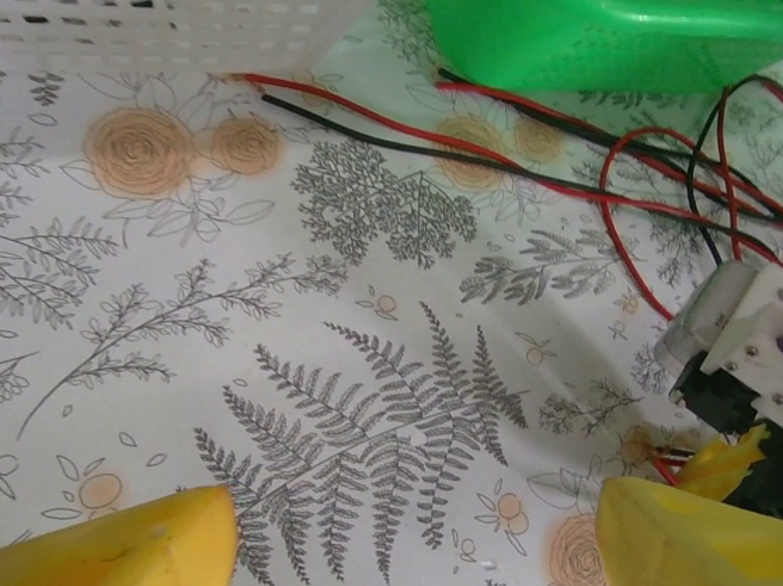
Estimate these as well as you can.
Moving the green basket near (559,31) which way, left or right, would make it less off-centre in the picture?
left
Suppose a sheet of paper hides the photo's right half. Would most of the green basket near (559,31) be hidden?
yes
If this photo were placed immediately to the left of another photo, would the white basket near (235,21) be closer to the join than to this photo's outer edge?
no
